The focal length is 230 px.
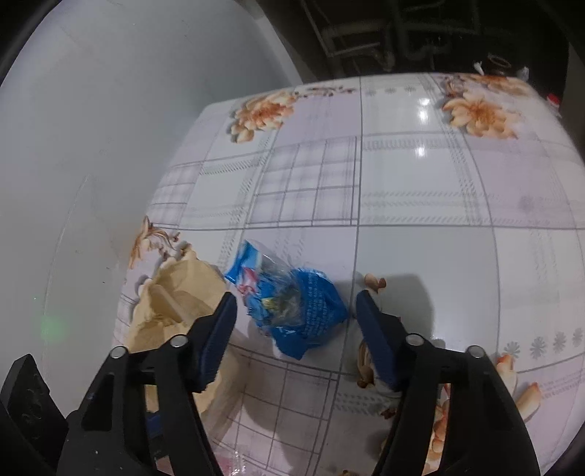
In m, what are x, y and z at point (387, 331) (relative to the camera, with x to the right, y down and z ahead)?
(0.034, 0.035, 0.078)

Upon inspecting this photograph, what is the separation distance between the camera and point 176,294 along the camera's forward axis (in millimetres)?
160

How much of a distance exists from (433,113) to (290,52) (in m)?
0.691

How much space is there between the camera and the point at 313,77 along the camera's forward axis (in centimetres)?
75.5

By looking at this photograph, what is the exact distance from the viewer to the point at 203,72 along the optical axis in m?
0.348

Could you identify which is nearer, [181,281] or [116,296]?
[181,281]

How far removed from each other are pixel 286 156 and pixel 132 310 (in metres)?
0.250

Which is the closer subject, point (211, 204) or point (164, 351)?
point (164, 351)

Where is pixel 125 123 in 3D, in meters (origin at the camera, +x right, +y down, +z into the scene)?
(-0.269, -0.180, 0.231)

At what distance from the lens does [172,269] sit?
170 millimetres

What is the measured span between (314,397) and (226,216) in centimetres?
17.4

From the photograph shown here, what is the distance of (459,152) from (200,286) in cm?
24.5

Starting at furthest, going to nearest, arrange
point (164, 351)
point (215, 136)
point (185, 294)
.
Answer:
1. point (215, 136)
2. point (185, 294)
3. point (164, 351)

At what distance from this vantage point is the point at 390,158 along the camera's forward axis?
16.7 centimetres

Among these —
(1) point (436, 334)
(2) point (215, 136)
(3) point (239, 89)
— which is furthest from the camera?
(3) point (239, 89)

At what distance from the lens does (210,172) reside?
9.83 inches

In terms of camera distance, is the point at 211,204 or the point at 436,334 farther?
the point at 211,204

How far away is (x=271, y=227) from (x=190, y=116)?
339 millimetres

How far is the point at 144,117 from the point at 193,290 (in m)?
0.306

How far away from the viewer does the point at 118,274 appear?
0.248 metres

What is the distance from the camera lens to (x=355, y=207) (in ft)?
0.528

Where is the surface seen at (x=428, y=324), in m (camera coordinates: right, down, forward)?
(0.075, 0.049, 0.111)

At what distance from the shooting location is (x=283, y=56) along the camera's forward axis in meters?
0.572
